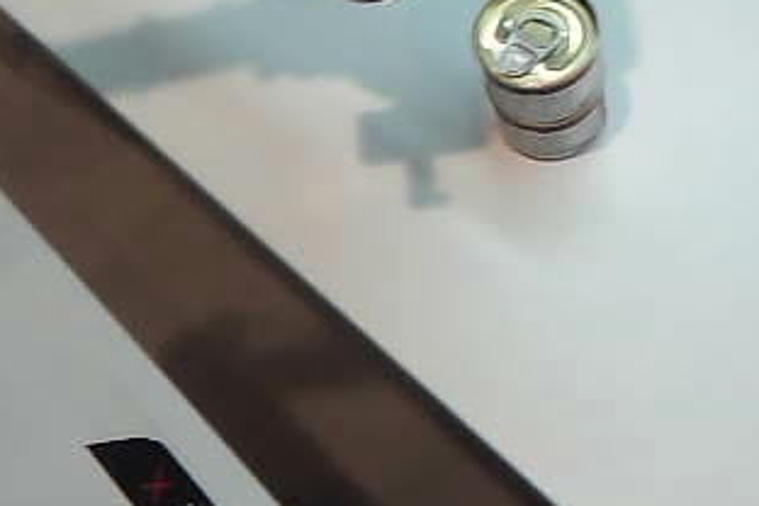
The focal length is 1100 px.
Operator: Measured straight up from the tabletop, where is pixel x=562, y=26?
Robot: 7.4 cm
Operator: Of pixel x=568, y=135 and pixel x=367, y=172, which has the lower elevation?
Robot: Pixel x=367, y=172
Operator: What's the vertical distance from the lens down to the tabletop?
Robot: 47.7 cm
